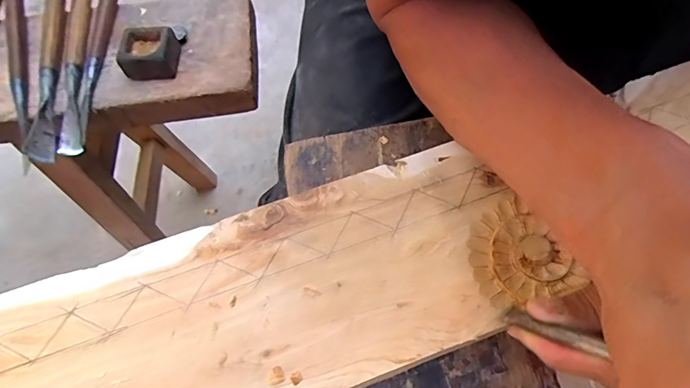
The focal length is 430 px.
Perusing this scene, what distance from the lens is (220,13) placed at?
1.633 feet

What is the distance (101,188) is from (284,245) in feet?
1.348

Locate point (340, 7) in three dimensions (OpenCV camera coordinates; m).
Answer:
(-0.003, -0.168, 0.400)

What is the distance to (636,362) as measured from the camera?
5.04 inches

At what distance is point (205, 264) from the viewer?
0.257m

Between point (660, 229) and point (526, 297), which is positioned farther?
point (526, 297)

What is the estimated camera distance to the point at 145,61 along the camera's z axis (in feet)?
1.432

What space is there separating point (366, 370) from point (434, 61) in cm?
18.5

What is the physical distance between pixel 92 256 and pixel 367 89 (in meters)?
0.744

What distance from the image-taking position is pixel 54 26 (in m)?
0.490

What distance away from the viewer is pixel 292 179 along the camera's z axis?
1.121ft

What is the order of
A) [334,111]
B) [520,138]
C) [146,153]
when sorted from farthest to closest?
1. [146,153]
2. [334,111]
3. [520,138]

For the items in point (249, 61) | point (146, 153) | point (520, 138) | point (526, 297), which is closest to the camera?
point (520, 138)

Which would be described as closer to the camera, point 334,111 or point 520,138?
point 520,138

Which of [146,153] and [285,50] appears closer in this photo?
[146,153]

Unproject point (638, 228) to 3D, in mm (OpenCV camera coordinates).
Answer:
(107, 13, 149)

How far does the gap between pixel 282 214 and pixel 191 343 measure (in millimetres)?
87

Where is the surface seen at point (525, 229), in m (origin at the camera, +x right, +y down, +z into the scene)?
(0.109, 0.021, 0.252)

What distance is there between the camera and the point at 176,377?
22.8 cm

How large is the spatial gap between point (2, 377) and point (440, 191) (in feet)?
0.855

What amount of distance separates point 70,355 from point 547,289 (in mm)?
264

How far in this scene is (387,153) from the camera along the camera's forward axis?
0.346m

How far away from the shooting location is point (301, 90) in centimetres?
41.2
